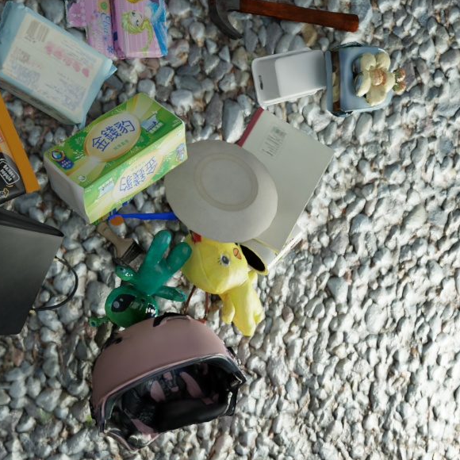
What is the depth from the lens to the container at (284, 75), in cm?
122.8
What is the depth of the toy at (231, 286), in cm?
116.9
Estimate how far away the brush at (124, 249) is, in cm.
112.0
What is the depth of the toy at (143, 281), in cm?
112.1
